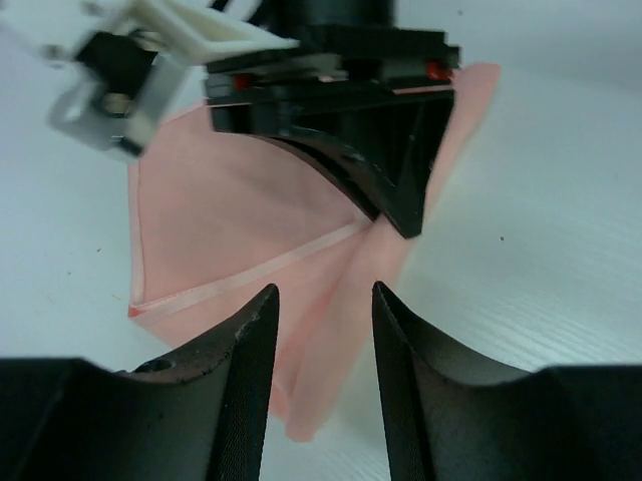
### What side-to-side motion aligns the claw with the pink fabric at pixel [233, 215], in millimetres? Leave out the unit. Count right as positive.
-65

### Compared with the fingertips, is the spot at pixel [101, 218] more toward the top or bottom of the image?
top

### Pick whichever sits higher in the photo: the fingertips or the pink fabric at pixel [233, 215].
the pink fabric at pixel [233, 215]

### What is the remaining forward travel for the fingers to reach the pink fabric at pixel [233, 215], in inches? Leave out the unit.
4.5

